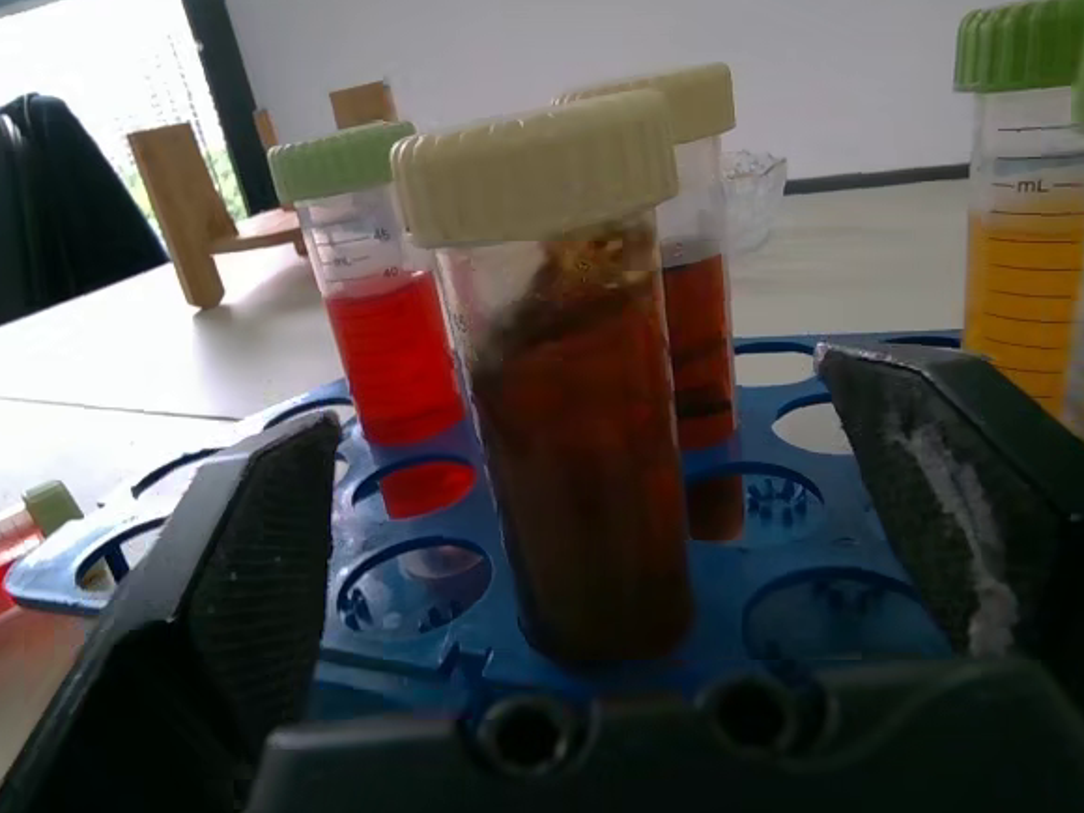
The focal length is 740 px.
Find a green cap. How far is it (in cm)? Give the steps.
Position in the image: (1015, 45)
Endpoints: (1024, 1), (1031, 88)
Apparent span = sqrt((1031 - 1024)^2 + (88 - 1)^2) = 87 px
Actual span ≈ 1.4 cm
Distance from the camera = focal length * actual span / apparent span = 740 * 1.4 / 87 = 11.9 cm
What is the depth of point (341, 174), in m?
0.174
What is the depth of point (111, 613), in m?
0.062
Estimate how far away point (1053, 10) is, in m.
0.116
